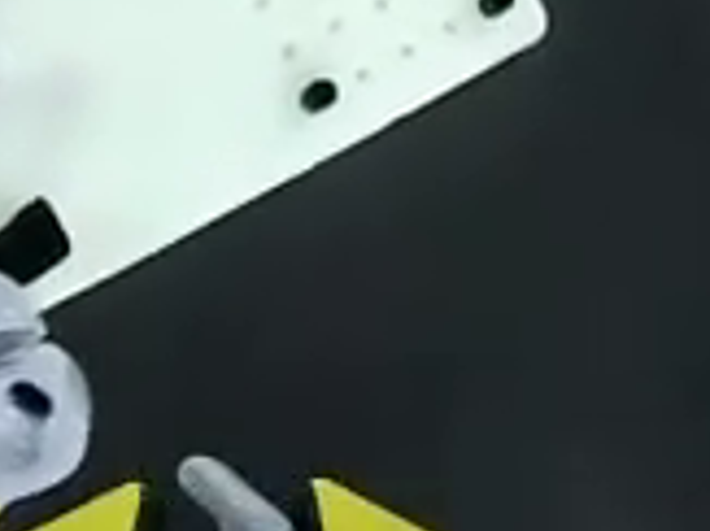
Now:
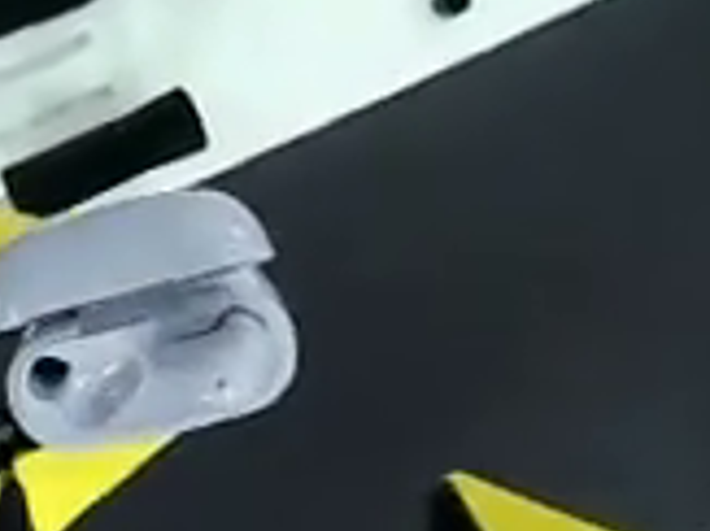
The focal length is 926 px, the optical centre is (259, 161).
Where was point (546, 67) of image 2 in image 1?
[428, 153]
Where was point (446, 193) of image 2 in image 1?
[330, 288]
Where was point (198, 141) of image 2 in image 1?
[62, 250]
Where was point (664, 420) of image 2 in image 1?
[589, 498]
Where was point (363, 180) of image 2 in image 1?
[244, 282]
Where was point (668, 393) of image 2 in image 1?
[591, 471]
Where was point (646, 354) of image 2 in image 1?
[562, 433]
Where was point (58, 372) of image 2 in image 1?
out of view
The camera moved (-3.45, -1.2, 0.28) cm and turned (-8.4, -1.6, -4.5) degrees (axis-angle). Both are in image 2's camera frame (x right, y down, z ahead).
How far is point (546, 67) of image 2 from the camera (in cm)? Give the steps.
Same point in image 1: (428, 153)
Lens distortion: too large to triangulate
Depth by eye ≈ 33.3 cm
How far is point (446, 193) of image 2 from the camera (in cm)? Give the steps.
Same point in image 1: (330, 288)
Lens distortion: small
Without the rotation = (330, 288) rotated by (8.4, 1.6, 4.5) degrees = (350, 158)
Disparity in x = 350 − 446 = -96 px
Pixels from centre = 350 − 259 = 91 px
Depth = (focal length × move right − pixels from centre × move ahead) ÷ disparity = (926 × (-3.45) − 91 × 0.28) ÷ (-96) = (-3194.7 − 25.48) ÷ (-96) = -3220.18 ÷ (-96) = 33.5 cm
